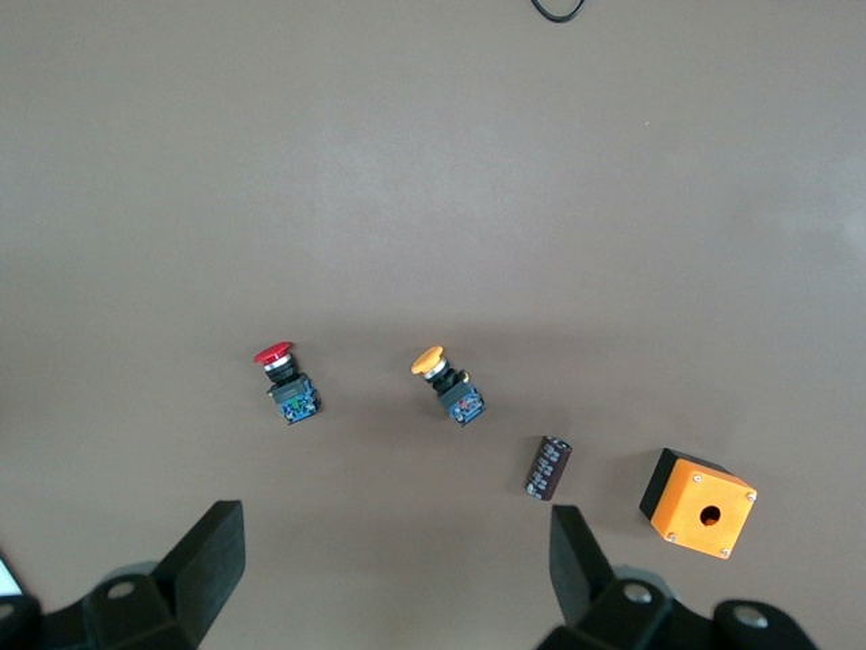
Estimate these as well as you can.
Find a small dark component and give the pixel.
column 547, row 467
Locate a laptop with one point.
There isn't a laptop in this view.
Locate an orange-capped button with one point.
column 449, row 382
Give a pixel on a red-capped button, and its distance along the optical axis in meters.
column 284, row 382, 0.527 m
